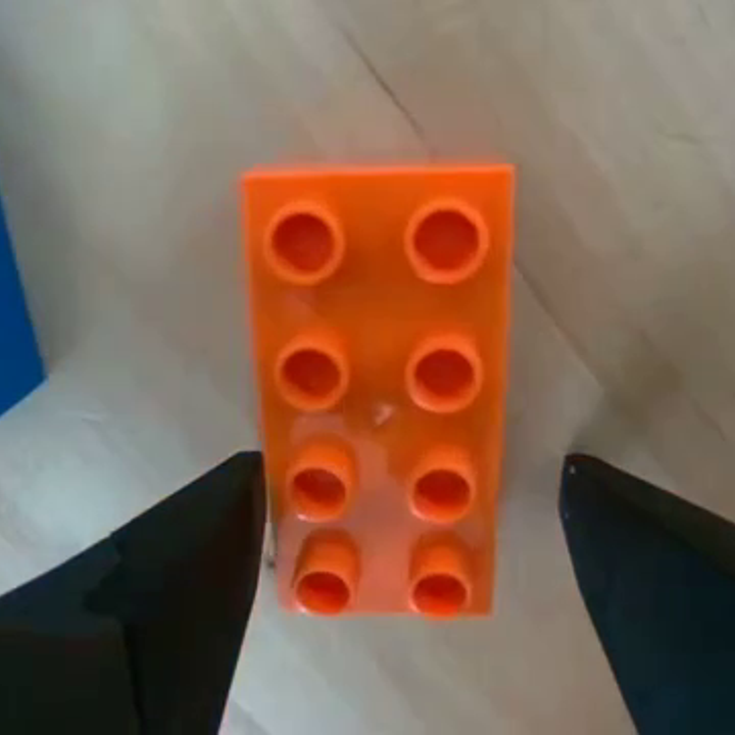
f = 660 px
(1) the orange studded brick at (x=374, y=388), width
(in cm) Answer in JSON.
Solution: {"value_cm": 3.3}
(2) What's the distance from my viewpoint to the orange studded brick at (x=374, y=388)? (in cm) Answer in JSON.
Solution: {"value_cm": 8.8}
